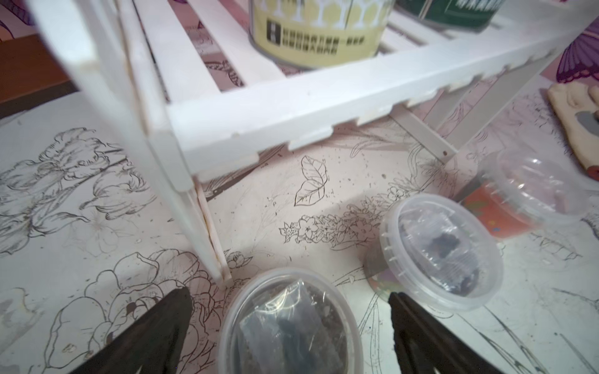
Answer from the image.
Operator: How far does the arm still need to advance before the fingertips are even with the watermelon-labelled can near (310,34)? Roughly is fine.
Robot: approx. 4 centimetres
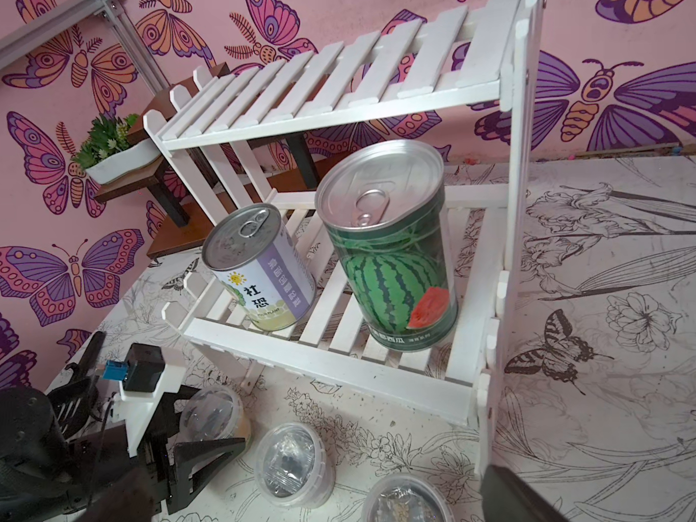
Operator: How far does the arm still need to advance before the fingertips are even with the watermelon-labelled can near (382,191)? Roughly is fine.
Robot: approx. 14 centimetres
